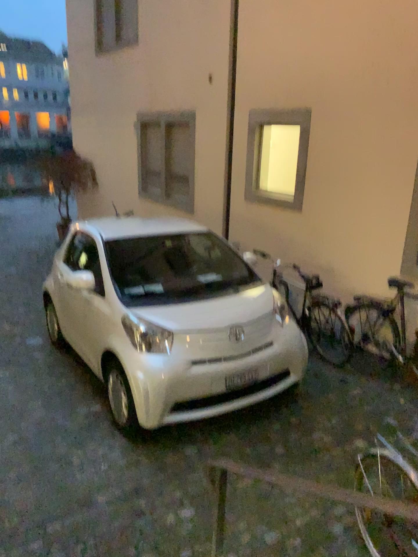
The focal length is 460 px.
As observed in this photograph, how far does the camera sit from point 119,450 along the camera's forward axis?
337 centimetres

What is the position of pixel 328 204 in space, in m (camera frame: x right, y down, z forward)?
(1.30, -0.73, 4.98)

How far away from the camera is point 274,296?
4.19 m

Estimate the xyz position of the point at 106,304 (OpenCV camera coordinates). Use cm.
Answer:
(-79, 25, 359)

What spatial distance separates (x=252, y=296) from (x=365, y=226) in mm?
1582

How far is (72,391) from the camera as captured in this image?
4176mm

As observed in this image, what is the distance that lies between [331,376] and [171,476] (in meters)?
2.04

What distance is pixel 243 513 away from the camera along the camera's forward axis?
281cm

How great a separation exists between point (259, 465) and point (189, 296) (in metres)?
1.43

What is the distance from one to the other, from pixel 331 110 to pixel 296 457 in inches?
138

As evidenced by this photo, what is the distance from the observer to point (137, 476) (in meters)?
3.07

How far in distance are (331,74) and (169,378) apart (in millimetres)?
3531

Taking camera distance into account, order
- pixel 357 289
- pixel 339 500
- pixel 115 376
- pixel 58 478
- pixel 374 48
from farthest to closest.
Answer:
1. pixel 357 289
2. pixel 374 48
3. pixel 115 376
4. pixel 58 478
5. pixel 339 500

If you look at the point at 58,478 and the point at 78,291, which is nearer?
the point at 58,478

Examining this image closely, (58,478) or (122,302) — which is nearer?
(58,478)

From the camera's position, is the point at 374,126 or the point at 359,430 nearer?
the point at 359,430

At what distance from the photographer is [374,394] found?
4156 millimetres

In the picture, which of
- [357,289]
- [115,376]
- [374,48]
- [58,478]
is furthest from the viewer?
[357,289]

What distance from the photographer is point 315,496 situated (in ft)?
9.13

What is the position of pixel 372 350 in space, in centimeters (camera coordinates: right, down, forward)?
(165, 78, 463)

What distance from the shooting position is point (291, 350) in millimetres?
3959

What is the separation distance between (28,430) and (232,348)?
1.72 metres

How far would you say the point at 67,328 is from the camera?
4.43 meters
